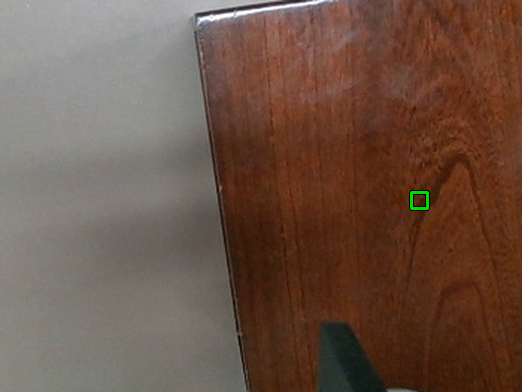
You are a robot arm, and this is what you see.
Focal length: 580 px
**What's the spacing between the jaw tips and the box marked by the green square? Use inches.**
10.6

